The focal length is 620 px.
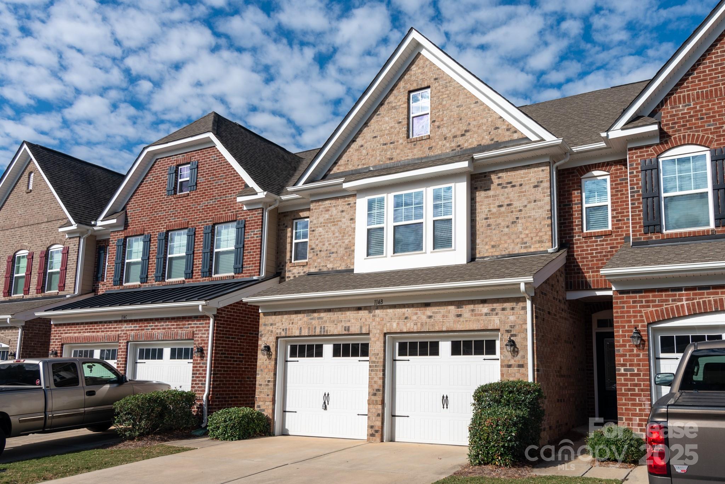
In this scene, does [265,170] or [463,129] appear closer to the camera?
[463,129]

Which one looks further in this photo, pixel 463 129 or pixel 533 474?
pixel 463 129

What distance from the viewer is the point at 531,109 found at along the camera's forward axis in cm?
1973

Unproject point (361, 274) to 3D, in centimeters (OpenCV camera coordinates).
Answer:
(-1, 87, 1630)

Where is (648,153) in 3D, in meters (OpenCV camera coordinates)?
(6.31, -1.96, 13.69)

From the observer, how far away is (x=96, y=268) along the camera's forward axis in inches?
946

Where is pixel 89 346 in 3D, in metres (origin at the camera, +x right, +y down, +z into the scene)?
(-8.85, 3.37, 20.06)

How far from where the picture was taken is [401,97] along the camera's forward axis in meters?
17.2

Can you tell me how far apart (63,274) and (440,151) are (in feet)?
52.4

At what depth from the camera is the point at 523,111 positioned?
15492mm

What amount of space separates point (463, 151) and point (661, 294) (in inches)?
238

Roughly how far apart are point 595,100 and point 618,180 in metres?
4.92

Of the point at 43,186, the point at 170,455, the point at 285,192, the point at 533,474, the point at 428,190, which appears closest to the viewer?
the point at 533,474

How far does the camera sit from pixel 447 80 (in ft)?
54.3

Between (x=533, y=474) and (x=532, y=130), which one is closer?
(x=533, y=474)

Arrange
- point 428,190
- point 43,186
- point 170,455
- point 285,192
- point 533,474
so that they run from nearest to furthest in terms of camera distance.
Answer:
1. point 533,474
2. point 170,455
3. point 428,190
4. point 285,192
5. point 43,186

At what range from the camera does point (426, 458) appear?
11.7 metres

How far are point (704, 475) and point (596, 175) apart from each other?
1080 cm

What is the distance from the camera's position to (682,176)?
13320 mm

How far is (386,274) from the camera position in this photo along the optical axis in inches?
614

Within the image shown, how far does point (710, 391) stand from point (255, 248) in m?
14.5

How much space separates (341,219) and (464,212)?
3916 mm

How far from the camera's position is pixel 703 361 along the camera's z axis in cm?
667
